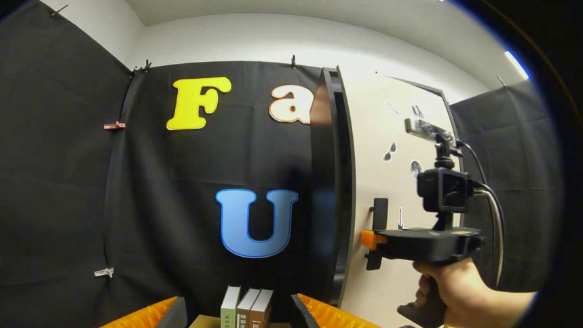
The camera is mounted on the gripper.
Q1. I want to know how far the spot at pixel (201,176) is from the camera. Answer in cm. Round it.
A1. The spot at pixel (201,176) has a depth from the camera of 82 centimetres.

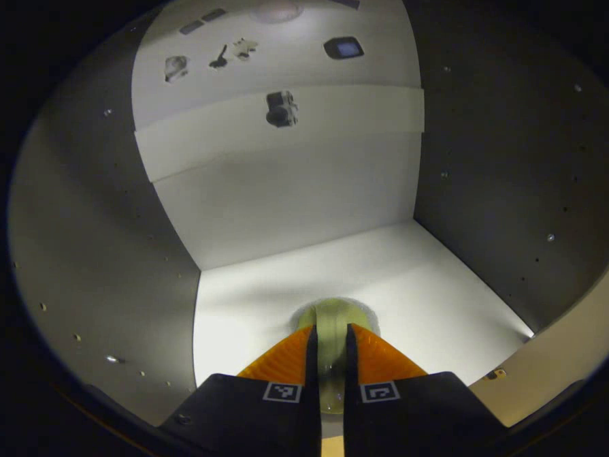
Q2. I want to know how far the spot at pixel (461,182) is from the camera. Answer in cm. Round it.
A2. The spot at pixel (461,182) has a depth from the camera of 22 centimetres.

